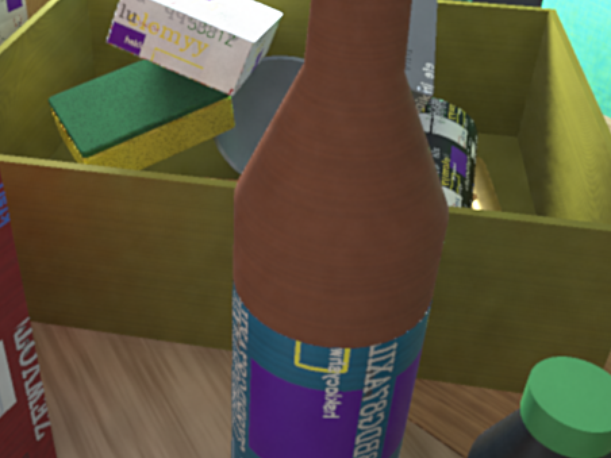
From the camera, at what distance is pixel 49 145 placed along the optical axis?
60.1 cm

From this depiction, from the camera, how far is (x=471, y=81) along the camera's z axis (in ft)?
2.135

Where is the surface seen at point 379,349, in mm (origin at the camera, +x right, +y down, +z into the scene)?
(25, 41, 266)

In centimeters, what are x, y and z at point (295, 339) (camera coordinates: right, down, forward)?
(-0.4, 3.8, 26.3)

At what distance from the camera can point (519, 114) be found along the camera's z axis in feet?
2.180

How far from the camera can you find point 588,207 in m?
0.462

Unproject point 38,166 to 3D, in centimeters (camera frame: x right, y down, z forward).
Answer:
(-14.3, -3.3, 39.0)

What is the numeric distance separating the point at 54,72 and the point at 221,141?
0.544 ft

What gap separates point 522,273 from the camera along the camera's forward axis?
39.6cm

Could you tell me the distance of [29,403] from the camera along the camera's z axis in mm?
339

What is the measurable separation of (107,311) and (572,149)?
1.039 feet

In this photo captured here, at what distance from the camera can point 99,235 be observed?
0.414 m

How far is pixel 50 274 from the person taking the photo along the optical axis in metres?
0.437

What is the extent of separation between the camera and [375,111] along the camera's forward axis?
0.229m
